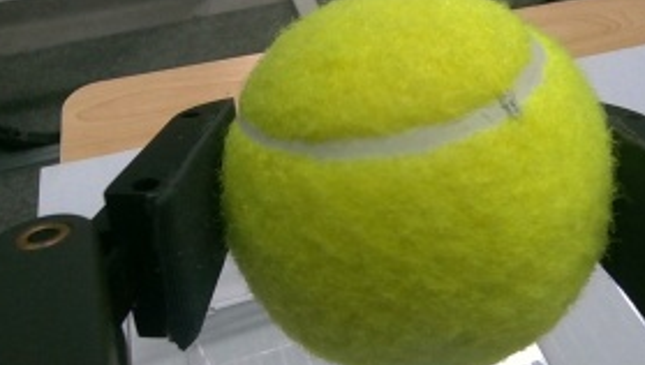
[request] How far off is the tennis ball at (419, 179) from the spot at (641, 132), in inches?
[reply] Straight-line distance, the spot at (641, 132) to the tennis ball at (419, 179): 2.0 in.
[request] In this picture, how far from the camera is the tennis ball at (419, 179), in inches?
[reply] The tennis ball at (419, 179) is at a depth of 2.7 in.
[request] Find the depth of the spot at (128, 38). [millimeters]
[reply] Seen from the camera, the spot at (128, 38) lies at a depth of 1589 mm.
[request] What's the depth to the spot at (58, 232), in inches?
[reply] The spot at (58, 232) appears at a camera distance of 3.2 in.
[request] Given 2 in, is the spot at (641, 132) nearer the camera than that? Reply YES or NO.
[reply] NO
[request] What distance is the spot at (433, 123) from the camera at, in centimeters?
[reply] From the lens, the spot at (433, 123) is about 7.0 cm away.
